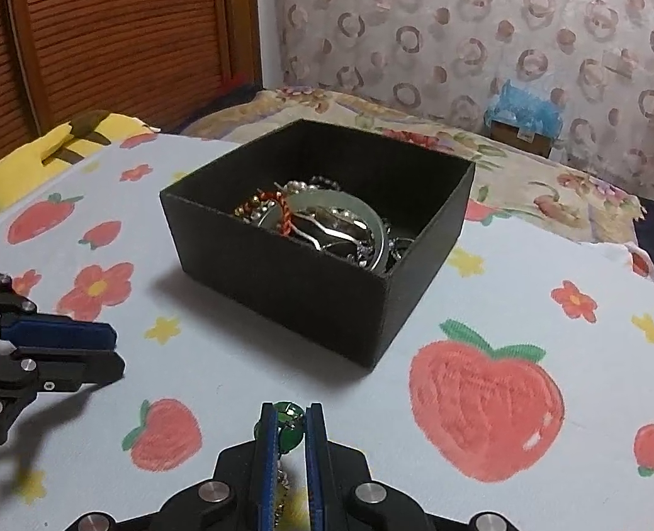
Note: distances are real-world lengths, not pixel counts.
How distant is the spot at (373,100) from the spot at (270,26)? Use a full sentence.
A straight line from the spot at (270,26) to the spot at (373,100) would be 763 millimeters long.

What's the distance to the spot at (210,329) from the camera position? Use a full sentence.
The image puts the spot at (210,329) at a depth of 188 millimeters.

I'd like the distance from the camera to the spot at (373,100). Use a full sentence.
The depth at the spot at (373,100) is 2038 millimeters.

